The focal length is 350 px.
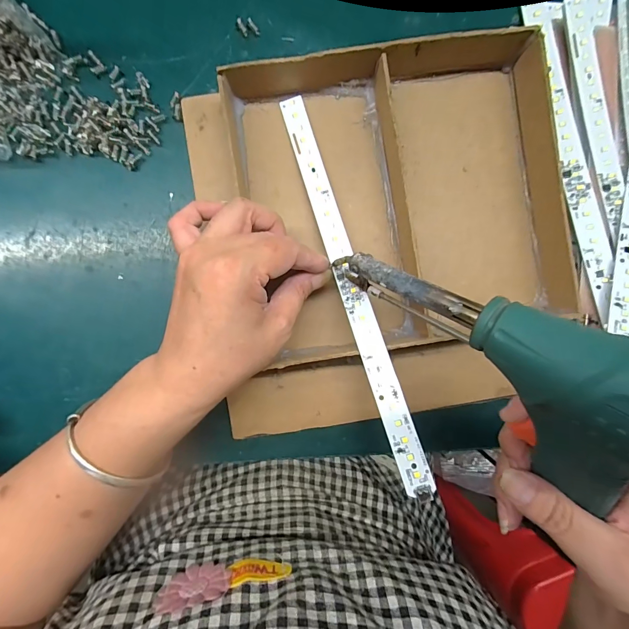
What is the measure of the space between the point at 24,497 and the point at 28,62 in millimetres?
296

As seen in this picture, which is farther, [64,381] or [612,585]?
[64,381]

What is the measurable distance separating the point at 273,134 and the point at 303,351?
165mm

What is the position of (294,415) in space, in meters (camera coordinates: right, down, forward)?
(-0.015, 0.075, 0.263)

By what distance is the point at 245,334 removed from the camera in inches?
7.39

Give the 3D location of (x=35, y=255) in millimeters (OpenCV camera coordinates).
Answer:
(-207, -44, 260)

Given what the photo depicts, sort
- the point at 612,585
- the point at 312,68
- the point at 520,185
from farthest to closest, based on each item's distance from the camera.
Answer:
the point at 520,185 → the point at 312,68 → the point at 612,585

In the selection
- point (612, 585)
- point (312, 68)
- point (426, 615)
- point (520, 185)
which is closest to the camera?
point (612, 585)

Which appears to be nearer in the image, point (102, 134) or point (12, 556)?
point (12, 556)

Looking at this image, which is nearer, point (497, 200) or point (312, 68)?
point (312, 68)

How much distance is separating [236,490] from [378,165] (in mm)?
283

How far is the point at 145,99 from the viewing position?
0.263 meters

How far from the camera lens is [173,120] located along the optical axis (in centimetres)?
26.5

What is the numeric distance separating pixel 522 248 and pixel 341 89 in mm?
183

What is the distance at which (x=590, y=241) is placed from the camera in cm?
24.4

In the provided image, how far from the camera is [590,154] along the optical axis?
0.252 metres

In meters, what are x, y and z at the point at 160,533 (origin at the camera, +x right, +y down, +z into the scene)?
(-0.124, 0.176, 0.282)

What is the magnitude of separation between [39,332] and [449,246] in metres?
0.314

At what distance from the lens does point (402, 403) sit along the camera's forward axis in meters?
0.218

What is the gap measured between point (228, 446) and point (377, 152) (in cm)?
24.7

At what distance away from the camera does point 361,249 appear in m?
0.267

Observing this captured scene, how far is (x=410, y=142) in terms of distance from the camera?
0.879 feet

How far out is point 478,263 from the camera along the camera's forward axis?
27.0 cm
